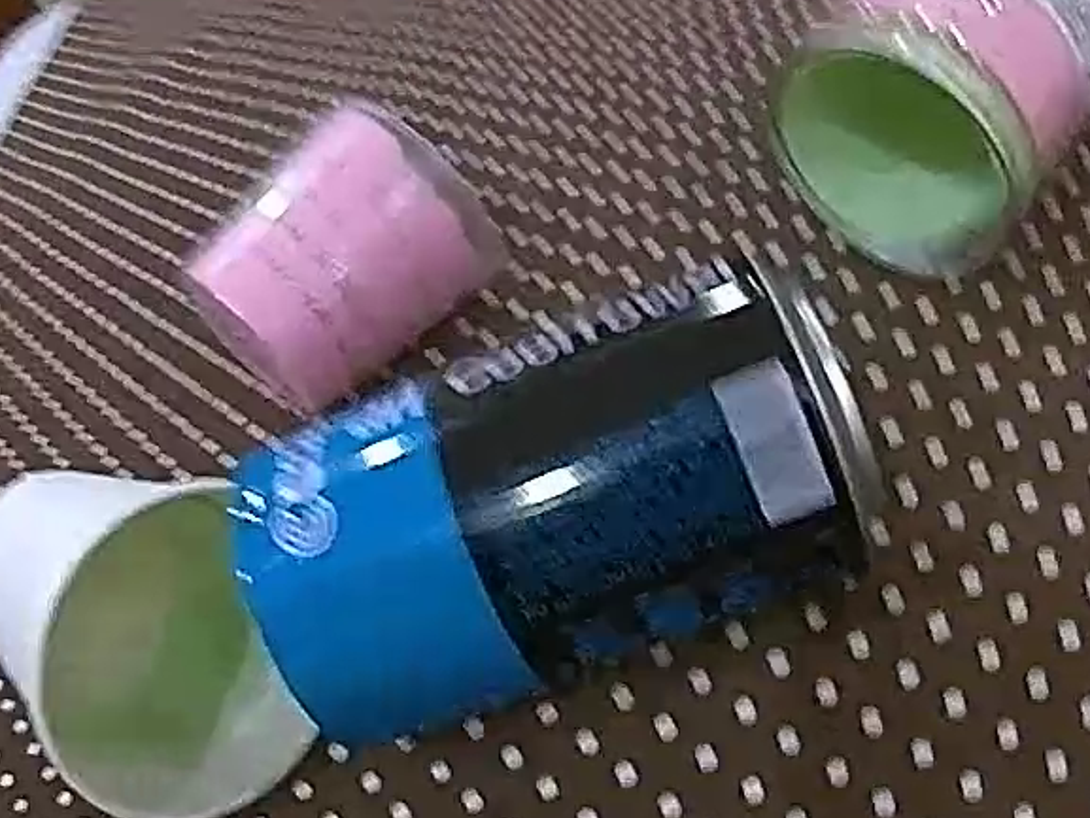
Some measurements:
Compared to 90 mm, is the black-and-blue can wider?

No

Estimate the actual length of the black-and-blue can. [mm] Answer in a sentence.

I'd put the black-and-blue can at 112 mm.

From the camera's point of view, which is nearer: the black-and-blue can or the white paper cup @ <110, 611>? Answer in a sentence.

It looks like the black-and-blue can is nearer.

Estimate how far the white paper cup @ <110, 611> lies from the black-and-blue can @ <614, 482> in the physical scene. [mm] Answer in a sentence.

The distance is about 104 mm.

